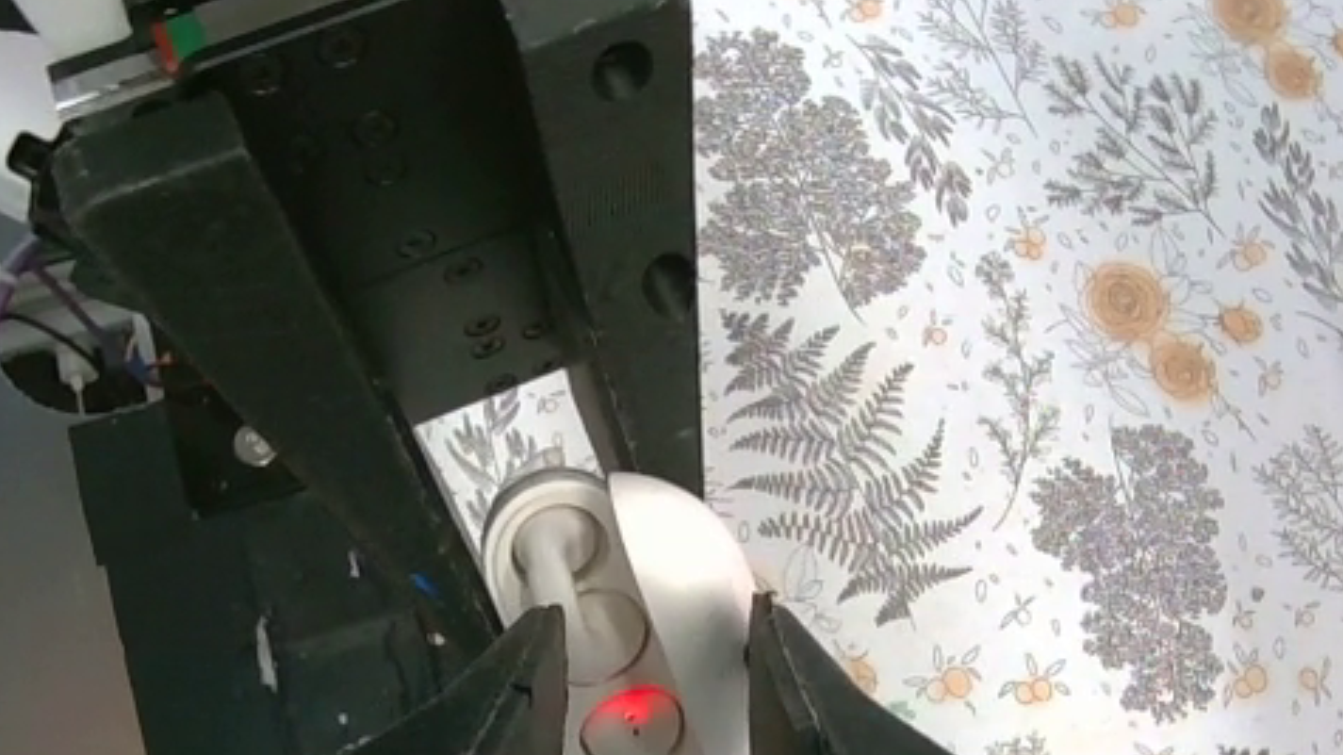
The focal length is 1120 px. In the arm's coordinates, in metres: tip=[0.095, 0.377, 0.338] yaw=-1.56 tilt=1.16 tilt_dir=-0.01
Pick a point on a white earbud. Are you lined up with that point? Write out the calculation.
White earbud: at (637, 728)
Spot straight below the gripper: (654, 633)
Offset right in the image ≈ -0.002 m
Offset up in the image ≈ -0.011 m
Image right, in the arm's axes = (cos(yaw), sin(yaw)) = (cos(-1.56), sin(-1.56)) = (0.011, -1.000)
Image up, in the arm's axes = (-sin(yaw), cos(yaw)) = (1.000, 0.011)
Move = offset right · image right + offset up · image up = -0.002 · (0.011, -1.000) + (-0.011) · (1.000, 0.011) = (-0.011, 0.002) m
Goal = tip + move = (0.095, 0.377) + (-0.011, 0.002) = (0.084, 0.379) m
Length of the move = √((-0.011)² + 0.002²) = 0.011 m
Lined up (within 0.02 m)? 0.011 < 0.02, so yes
